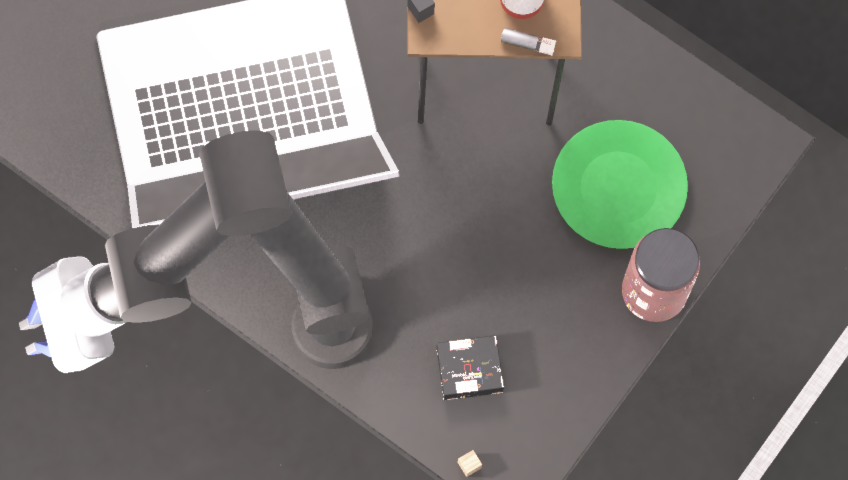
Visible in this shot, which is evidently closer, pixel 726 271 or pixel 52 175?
pixel 52 175

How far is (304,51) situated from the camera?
10.537 ft

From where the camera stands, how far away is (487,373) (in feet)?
10.07

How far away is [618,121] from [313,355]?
1.674 feet

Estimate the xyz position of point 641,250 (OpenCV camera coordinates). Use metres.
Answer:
(0.268, 0.013, 2.997)

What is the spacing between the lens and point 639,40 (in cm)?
323.9

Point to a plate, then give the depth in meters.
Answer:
[619, 183], 3.174 meters

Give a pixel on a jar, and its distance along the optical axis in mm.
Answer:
(660,274), 2988 mm

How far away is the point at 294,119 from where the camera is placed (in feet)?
10.44

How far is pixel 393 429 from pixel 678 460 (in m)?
0.87

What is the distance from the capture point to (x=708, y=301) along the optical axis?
3.90m

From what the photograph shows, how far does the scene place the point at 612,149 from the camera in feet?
10.45

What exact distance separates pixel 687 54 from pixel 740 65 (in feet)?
2.63

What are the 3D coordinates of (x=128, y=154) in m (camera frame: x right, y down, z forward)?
(-0.385, -0.111, 3.164)

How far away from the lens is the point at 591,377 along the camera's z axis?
10.168 ft

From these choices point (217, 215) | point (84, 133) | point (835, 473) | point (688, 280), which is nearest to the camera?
point (217, 215)

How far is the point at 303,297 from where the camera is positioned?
287.4 cm

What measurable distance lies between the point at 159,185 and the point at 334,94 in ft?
0.86

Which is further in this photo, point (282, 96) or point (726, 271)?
point (726, 271)
